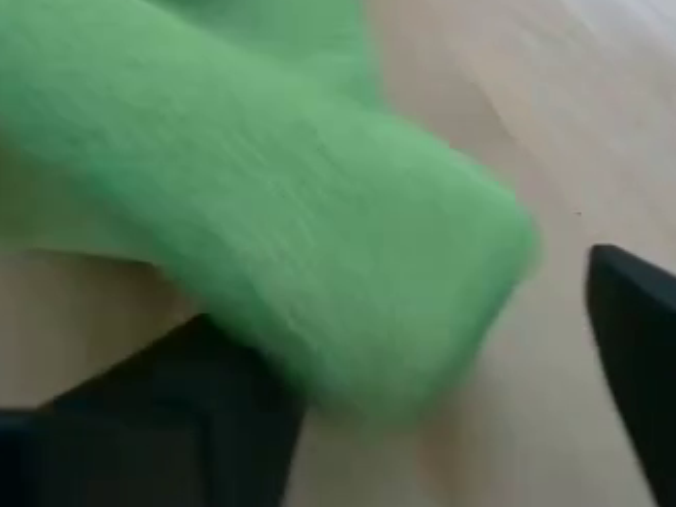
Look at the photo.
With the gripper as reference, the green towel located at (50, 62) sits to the left.
